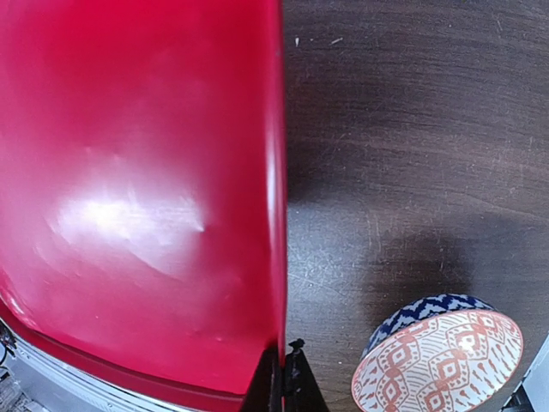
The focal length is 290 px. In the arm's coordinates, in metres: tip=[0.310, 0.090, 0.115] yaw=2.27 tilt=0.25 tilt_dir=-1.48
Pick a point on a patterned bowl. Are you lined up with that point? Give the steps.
Patterned bowl: pixel (447, 351)
Going straight down, the gripper lands at: (315, 244)
Offset right in the image ≈ 0.110 m
Offset up in the image ≈ -0.086 m
Image right, in the arm's axes = (cos(yaw), sin(yaw)) = (cos(2.27), sin(2.27)) = (-0.644, 0.765)
Image up, in the arm's axes = (-sin(yaw), cos(yaw)) = (-0.765, -0.644)
Move = offset right × image right + offset up × image up = 0.110 × (-0.644, 0.765) + (-0.086) × (-0.765, -0.644) = (-0.005, 0.140) m
Goal = tip + move = (0.310, 0.090) + (-0.005, 0.140) = (0.305, 0.230) m
Distance to move = √((-0.005)² + 0.140²) = 0.140 m
Lined up (within 0.02 m)? 0.140 ≥ 0.02, so no
